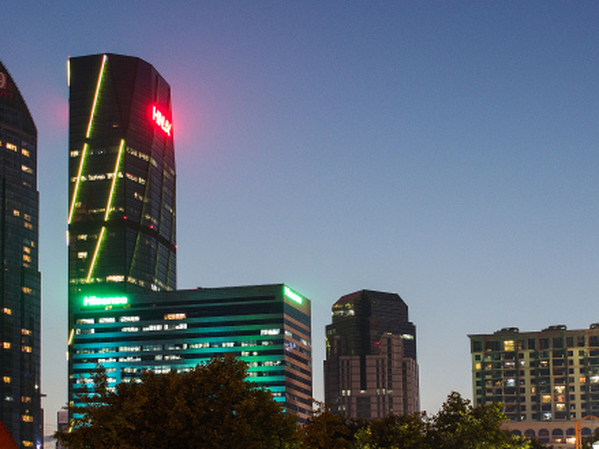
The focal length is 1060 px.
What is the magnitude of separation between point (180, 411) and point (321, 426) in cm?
744

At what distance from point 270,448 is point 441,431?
15371mm

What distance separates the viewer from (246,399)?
51.0 m

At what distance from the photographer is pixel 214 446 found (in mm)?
47733

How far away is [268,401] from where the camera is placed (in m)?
53.1

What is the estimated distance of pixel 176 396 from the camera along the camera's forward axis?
4816 centimetres

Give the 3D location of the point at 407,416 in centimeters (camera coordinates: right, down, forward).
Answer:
(721, 1288, 6996)

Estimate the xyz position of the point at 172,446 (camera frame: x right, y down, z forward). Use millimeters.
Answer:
(-5745, 10096, 47587)

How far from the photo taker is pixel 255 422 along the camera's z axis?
51936 mm

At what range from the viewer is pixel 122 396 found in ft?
158

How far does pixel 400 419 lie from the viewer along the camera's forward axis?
72.6 metres

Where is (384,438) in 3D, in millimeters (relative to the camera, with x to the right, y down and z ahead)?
(5504, 13947, 68005)

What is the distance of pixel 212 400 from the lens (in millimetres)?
50011

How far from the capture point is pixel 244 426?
49.1 m
